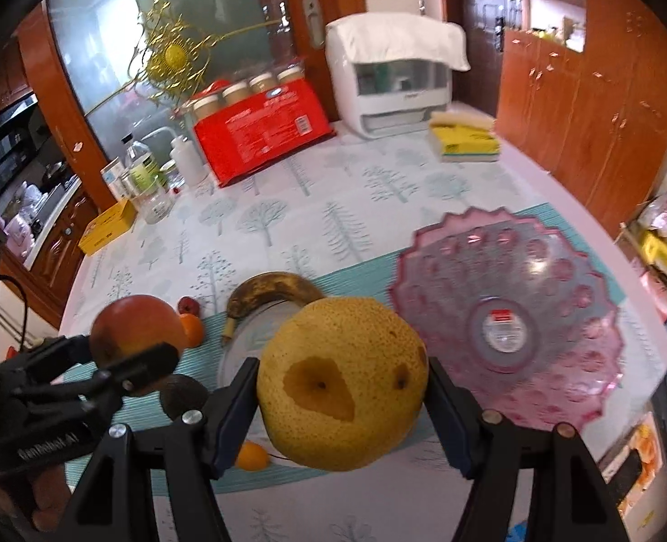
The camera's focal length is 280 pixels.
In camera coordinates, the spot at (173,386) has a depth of 23.3 cm.
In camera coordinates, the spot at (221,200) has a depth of 51.9 cm.
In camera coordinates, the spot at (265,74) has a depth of 48.0 cm.
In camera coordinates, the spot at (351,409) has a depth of 8.1 cm.
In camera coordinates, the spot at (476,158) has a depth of 47.1 cm.
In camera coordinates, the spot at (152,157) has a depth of 54.3 cm.
